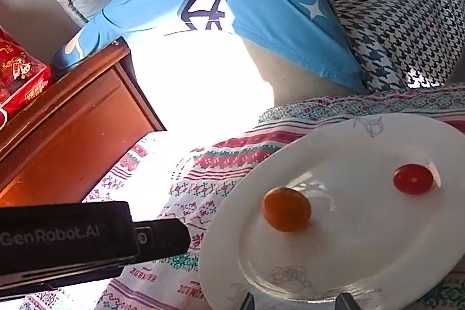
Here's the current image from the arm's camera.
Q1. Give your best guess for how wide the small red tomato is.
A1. approx. 2.7 cm

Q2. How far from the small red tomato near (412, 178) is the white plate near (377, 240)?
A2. approx. 4.6 cm

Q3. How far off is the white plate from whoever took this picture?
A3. approx. 22.3 cm

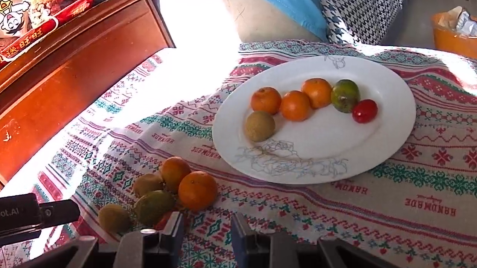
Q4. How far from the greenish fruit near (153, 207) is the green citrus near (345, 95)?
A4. approx. 19.5 cm

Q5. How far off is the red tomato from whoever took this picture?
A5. approx. 21.3 cm

